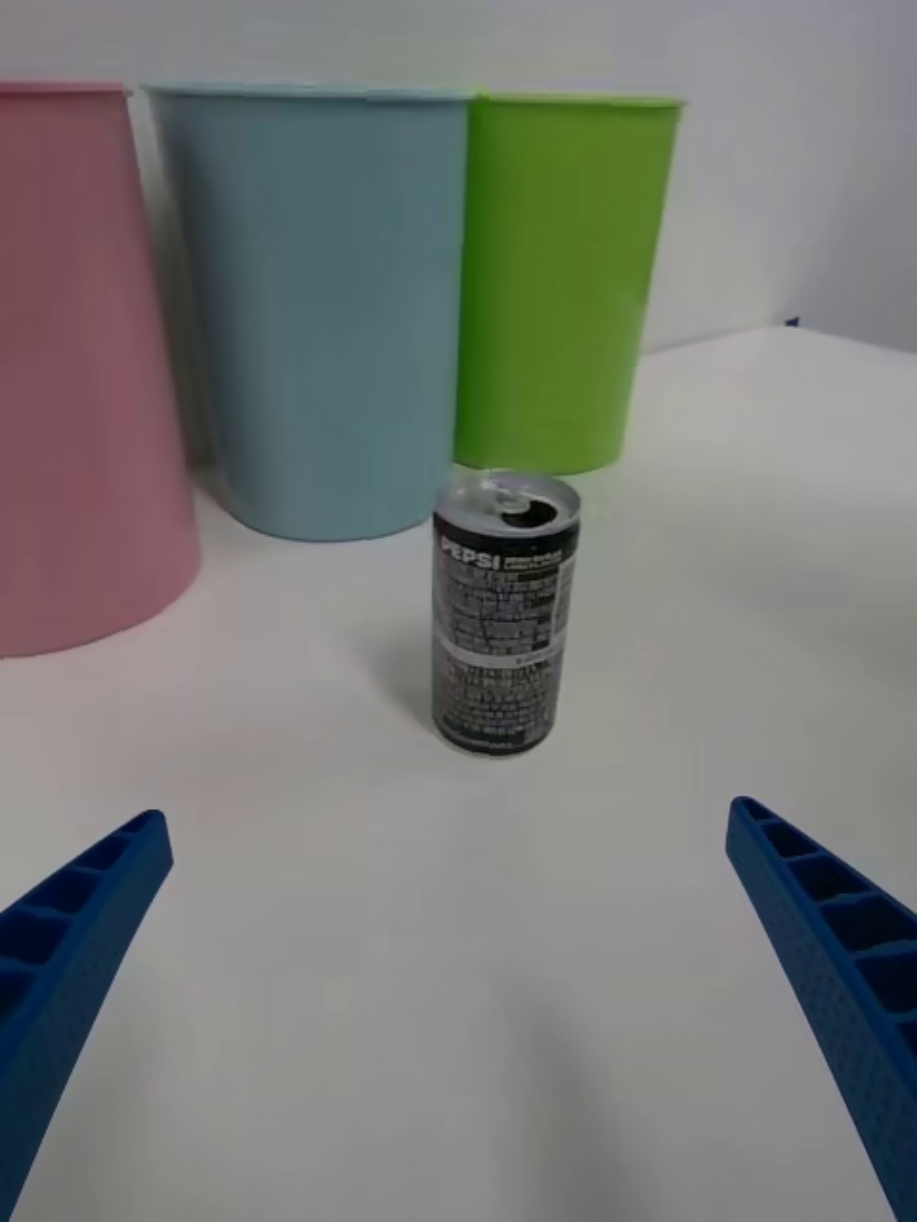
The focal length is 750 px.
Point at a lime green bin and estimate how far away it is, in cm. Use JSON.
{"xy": [562, 275], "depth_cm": 45.2}
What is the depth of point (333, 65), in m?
0.459
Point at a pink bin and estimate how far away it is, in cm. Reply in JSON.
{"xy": [75, 365], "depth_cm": 30.1}
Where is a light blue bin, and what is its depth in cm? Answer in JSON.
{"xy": [316, 308], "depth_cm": 36.9}
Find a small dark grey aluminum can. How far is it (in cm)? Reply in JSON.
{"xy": [505, 613], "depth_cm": 26.2}
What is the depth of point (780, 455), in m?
0.571
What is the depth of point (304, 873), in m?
0.254
